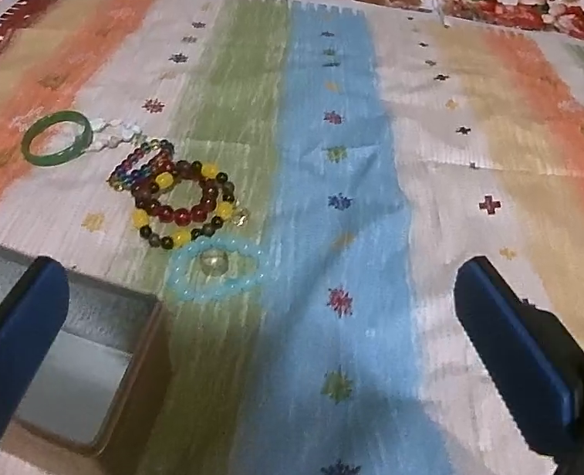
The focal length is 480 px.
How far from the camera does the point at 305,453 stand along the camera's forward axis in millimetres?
242

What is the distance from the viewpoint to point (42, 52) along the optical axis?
1.756ft

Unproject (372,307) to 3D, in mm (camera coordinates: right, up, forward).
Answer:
(54, -49, 320)

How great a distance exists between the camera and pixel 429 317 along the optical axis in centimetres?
31.8

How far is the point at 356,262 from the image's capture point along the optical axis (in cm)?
34.5

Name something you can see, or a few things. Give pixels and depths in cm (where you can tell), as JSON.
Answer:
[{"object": "striped cloth", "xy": [420, 173], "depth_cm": 42.7}, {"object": "green bangle", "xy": [55, 138]}, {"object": "white bead strand", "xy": [116, 138]}, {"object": "open metal tin", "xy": [81, 374], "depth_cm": 26.1}, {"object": "multicoloured bead bracelet", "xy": [143, 165]}, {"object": "turquoise bead bracelet", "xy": [216, 269]}]

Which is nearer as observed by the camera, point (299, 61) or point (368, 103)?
point (368, 103)

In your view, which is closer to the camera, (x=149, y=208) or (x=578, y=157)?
(x=149, y=208)

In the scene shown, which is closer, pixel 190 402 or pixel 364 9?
pixel 190 402

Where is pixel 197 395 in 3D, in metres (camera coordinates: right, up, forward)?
(-0.054, -0.095, 0.266)

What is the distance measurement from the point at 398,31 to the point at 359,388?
574 mm

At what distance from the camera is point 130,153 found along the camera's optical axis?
418mm

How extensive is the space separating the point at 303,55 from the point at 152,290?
40.1 cm

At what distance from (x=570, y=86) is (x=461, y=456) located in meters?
0.586

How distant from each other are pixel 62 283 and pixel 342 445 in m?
0.198

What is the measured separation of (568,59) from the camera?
2.220 ft

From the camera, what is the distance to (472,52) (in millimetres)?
636

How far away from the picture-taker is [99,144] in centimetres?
41.7
